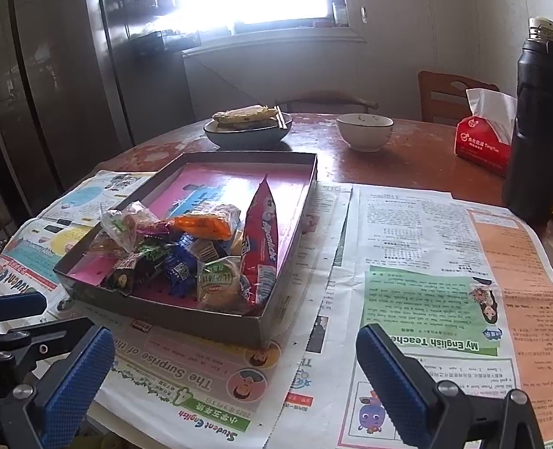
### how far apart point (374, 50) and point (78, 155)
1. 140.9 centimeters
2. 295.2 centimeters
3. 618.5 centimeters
1.

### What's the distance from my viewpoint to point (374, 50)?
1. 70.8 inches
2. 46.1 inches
2.

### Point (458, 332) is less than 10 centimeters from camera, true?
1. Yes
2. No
2.

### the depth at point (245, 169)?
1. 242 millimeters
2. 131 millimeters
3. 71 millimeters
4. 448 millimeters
4.

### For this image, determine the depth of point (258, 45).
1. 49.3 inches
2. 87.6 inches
1.

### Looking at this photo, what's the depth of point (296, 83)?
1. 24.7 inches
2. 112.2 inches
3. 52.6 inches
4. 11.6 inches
3.

